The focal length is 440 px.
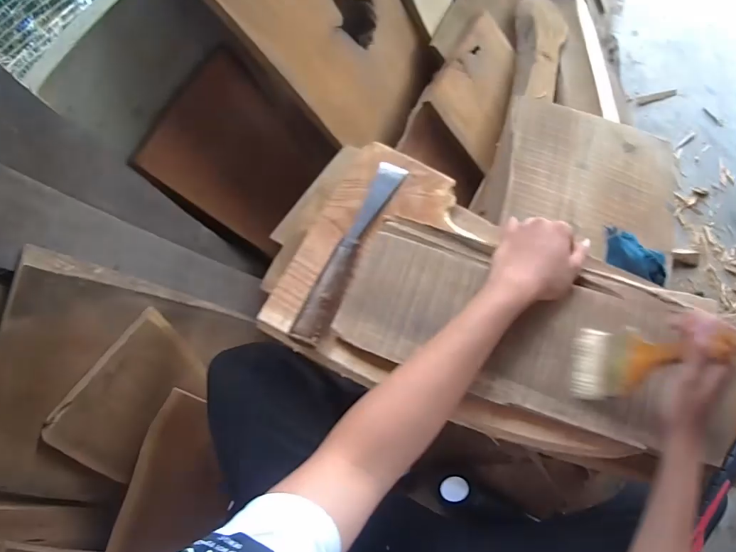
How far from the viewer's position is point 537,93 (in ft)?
3.04

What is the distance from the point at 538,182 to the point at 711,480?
575 millimetres

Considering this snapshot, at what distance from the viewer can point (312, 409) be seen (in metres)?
0.56

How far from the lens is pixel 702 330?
299 millimetres

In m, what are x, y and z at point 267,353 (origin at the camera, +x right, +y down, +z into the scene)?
(-0.141, 0.108, 0.595)

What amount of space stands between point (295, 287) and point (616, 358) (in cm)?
37.7

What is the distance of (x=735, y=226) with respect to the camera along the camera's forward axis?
3.103ft

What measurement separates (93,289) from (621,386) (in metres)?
0.62

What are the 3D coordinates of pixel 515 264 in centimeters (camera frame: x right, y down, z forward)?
(15.3, -1.2, 43.7)

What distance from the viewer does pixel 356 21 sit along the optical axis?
0.68m

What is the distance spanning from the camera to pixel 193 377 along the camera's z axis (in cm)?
67.1

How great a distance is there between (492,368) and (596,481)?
0.34 meters

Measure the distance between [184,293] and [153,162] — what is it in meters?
0.21

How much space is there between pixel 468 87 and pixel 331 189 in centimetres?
47.4

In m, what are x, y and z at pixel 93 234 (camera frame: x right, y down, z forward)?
(-0.369, -0.053, 0.502)

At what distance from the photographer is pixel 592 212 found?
69.4cm

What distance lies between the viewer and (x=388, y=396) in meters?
0.38

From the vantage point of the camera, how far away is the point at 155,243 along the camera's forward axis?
0.62 meters
